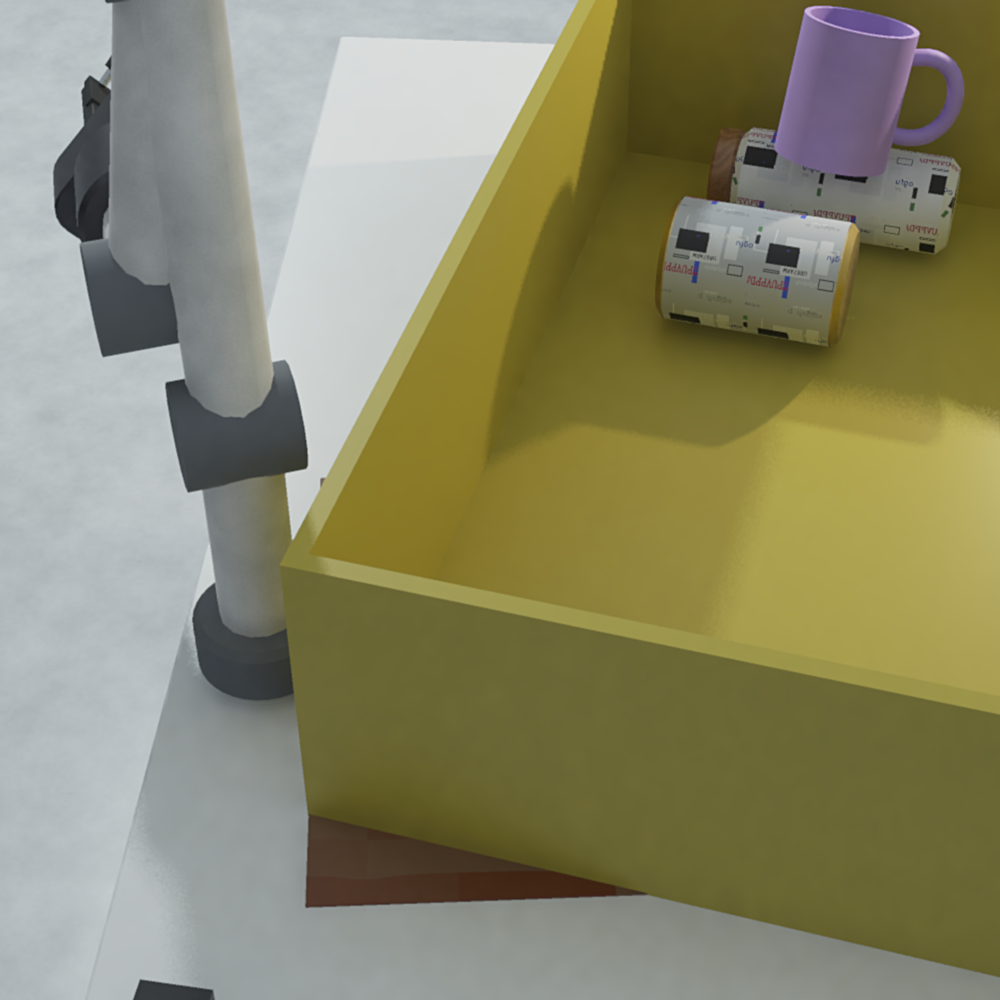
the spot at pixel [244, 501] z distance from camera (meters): 1.00
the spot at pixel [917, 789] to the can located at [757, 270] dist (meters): 0.43
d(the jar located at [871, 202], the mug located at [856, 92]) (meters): 0.09
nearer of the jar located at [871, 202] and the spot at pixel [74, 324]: jar located at [871, 202]
